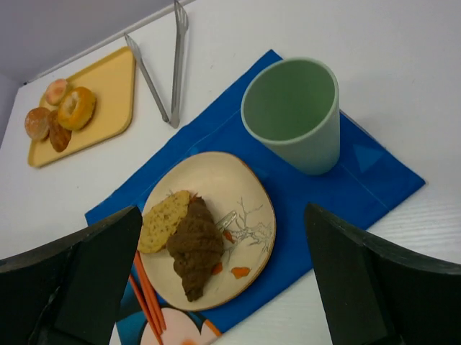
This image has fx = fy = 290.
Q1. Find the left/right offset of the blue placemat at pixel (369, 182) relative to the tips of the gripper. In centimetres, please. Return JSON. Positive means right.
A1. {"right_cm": 15.8}

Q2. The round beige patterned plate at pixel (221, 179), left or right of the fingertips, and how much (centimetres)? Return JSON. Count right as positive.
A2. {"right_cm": -0.8}

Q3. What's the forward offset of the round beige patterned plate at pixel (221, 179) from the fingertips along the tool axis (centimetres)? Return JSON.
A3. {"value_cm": 16.3}

